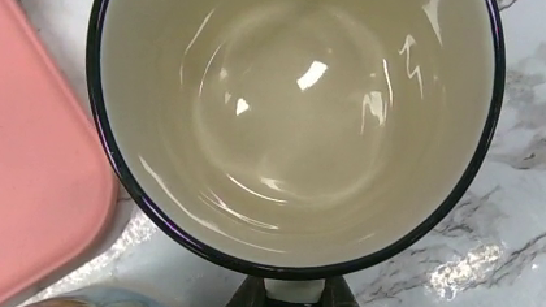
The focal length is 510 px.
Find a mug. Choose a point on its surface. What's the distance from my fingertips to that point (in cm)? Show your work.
Where the fingertips would meet: pixel (298, 285), depth ≈ 14.9 cm
Mug: pixel (295, 61), depth ≈ 14.0 cm
Ahead = object depth - fingertip depth = 14.0 - 14.9 = -0.9 cm
Right of the fingertips ≈ 0.0 cm
Down from the fingertips ≈ -6.2 cm
Straight-line distance = sqrt(ahead^2 + right^2 + down^2) = sqrt((-0.9)^2 + 0.0^2 + (-6.2)^2) = 6.3 cm
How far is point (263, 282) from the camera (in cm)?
12.8
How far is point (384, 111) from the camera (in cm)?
14.1
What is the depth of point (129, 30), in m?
0.114
